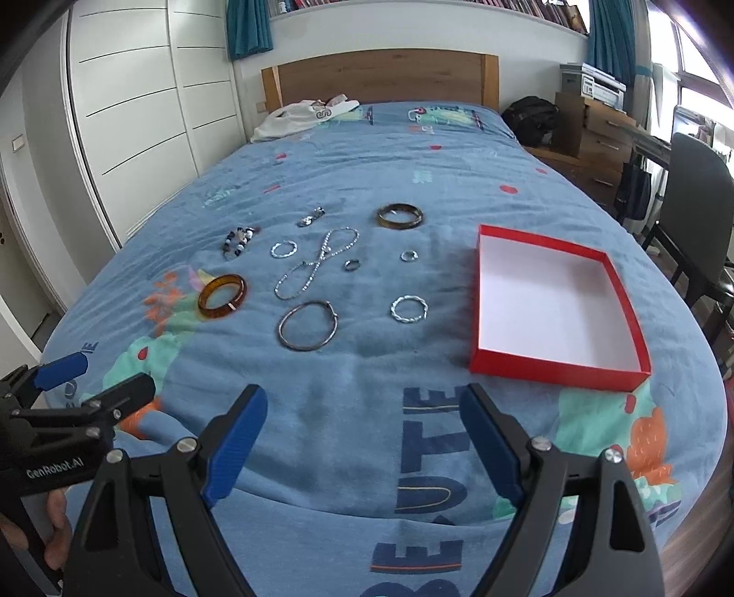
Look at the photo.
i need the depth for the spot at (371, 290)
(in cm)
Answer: The spot at (371, 290) sits about 32.6 centimeters away.
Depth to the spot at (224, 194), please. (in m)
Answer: That's 0.657 meters.
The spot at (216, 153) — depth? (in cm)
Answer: 144.9 centimeters.
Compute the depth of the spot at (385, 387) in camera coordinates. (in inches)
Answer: Its depth is about 9.5 inches.
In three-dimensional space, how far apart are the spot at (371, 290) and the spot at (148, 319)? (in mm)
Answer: Approximately 343 millimeters.
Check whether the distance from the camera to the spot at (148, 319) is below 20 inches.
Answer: yes
